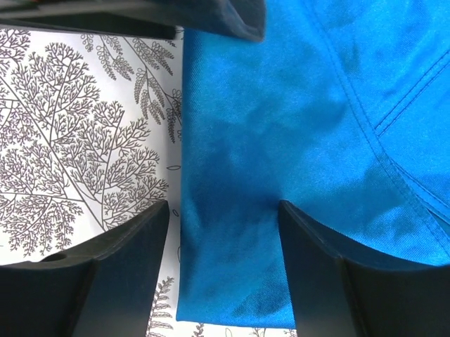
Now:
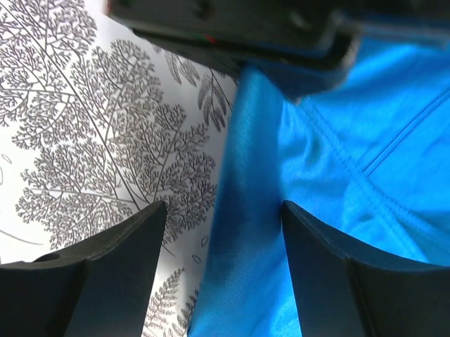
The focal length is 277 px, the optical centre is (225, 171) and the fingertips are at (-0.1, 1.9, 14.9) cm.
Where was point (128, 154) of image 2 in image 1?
[72, 153]
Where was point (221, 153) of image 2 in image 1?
[164, 146]
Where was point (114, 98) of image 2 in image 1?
[54, 100]
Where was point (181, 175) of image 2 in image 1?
[126, 171]
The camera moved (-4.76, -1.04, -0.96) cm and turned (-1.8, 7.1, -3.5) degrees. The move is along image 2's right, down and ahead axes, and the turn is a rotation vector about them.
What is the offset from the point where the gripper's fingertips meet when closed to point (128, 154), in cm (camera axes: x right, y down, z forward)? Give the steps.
Match in image 1: (72, 153)
Lens distortion: small
Corrected for the turn = (72, 153) rotated by (1.8, -7.1, 3.5) degrees = (25, 131)
Shift in x = 25 − 128 = -103 px
Pixels from centre = 25 − 225 = -200 px
Depth = (focal length × move right − pixels from centre × move ahead) ÷ shift = (277 × (-4.76) − (-200) × (-0.96)) ÷ (-103) = (-1318.52 − 192) ÷ (-103) = -1510.52 ÷ (-103) = 14.7 cm
Right of the camera = (x − centre x) × depth ÷ focal length = (128 − 225) × 14.7 ÷ 277 = -5.1 cm
Down from the camera = (y − centre y) × depth ÷ focal length = (154 − 171) × 14.7 ÷ 277 = -0.9 cm
Offset = (right, down, depth) − fingertips = (-5.1, -0.9, 14.7) − (-0.1, 1.9, 14.9) = (-5.0, -2.8, -0.2) cm
Is that point where the fingertips would close? no
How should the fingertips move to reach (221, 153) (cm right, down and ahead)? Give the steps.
Match in image 1: (164, 146)
Lens distortion: small
Corrected for the turn = (164, 146) rotated by (1.8, -7.1, 3.5) degrees = (129, 131)
Shift in x = 129 − 221 = -92 px
Pixels from centre = 129 − 225 = -96 px
Depth = (focal length × move right − pixels from centre × move ahead) ÷ shift = (277 × (-4.76) − (-96) × (-0.96)) ÷ (-92) = (-1318.52 − 92.16) ÷ (-92) = -1410.68 ÷ (-92) = 15.3 cm
Right of the camera = (x − centre x) × depth ÷ focal length = (221 − 225) × 15.3 ÷ 277 = -0.2 cm
Down from the camera = (y − centre y) × depth ÷ focal length = (153 − 171) × 15.3 ÷ 277 = -1.0 cm
Offset = (right, down, depth) − fingertips = (-0.2, -1.0, 15.3) − (-0.1, 1.9, 14.9) = (-0.1, -2.9, 0.4) cm
Is that point where the fingertips would close? no
